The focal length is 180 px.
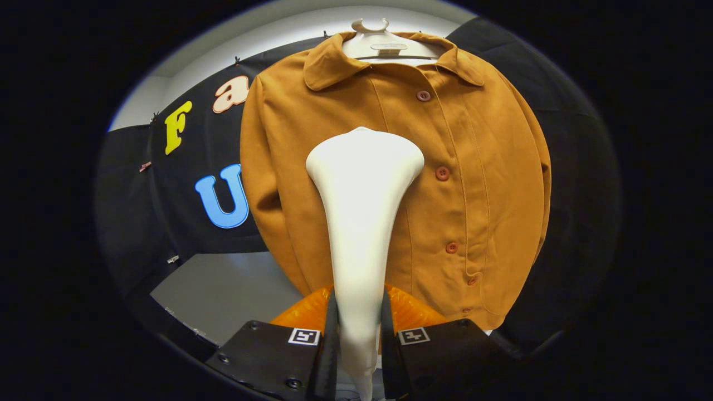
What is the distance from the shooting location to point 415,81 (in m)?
0.14

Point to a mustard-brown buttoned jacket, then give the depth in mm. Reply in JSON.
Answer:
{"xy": [473, 184], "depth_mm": 175}

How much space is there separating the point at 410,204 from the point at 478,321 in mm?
284

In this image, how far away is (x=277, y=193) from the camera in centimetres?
19.3

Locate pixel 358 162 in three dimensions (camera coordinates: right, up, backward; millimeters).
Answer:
(-2, 40, -134)

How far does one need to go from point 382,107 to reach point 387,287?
195 millimetres

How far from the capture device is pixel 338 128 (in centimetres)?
17.2

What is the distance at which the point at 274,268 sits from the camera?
0.32 m

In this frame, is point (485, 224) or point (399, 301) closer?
point (399, 301)

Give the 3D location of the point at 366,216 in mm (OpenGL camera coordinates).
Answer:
(4, -6, -121)

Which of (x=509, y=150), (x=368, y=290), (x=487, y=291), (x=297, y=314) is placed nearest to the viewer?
(x=297, y=314)

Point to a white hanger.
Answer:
(383, 44)

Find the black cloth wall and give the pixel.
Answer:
(184, 189)

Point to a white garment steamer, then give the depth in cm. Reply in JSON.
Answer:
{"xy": [362, 184], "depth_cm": 12.8}

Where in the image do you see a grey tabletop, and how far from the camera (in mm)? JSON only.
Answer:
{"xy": [223, 295], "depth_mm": 244}

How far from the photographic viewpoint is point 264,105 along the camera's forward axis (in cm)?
16.6

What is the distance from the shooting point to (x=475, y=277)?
0.654ft

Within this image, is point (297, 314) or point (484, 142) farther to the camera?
point (484, 142)

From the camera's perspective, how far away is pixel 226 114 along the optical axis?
562 mm

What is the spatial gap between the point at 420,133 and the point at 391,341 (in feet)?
0.65

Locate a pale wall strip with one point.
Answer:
(223, 50)

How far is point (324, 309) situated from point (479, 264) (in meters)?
0.21

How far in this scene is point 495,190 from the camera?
0.17m
